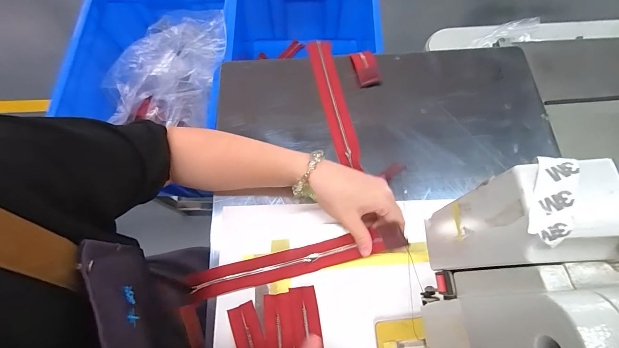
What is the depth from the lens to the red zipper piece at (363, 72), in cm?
45.1
